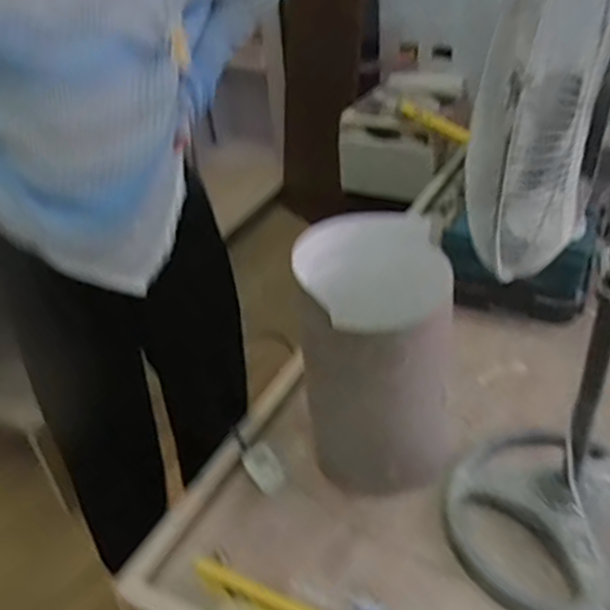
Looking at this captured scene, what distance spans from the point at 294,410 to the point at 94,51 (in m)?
0.834

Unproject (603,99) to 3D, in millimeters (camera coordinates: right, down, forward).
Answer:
(307, -211, 679)

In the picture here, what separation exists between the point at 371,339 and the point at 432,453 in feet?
1.201

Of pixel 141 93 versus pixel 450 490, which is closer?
pixel 141 93

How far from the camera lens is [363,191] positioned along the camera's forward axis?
7.839 feet

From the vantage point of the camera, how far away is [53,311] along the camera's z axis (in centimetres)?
113.5

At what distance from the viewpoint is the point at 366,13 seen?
2330 millimetres

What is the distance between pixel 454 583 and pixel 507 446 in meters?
0.306

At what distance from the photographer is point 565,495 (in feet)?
3.552

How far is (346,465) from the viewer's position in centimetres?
110.4

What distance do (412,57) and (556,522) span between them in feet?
5.988

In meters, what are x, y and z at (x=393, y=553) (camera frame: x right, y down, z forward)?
(0.148, 0.416, 1.103)

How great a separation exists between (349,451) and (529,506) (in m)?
0.323

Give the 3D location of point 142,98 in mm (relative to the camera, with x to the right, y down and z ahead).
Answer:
(-229, -291, 939)

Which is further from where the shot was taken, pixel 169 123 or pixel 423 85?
pixel 423 85

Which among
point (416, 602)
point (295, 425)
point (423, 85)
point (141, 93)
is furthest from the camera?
point (423, 85)

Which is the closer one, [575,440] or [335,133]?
[575,440]

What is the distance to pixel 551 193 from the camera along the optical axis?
94.7cm

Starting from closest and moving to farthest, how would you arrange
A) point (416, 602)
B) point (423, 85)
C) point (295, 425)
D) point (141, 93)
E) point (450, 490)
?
1. point (141, 93)
2. point (416, 602)
3. point (450, 490)
4. point (295, 425)
5. point (423, 85)

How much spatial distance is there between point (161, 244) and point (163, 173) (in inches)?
4.17

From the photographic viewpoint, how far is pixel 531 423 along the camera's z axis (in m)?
1.425

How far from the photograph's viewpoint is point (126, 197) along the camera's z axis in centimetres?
96.8

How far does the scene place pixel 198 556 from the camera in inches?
43.63
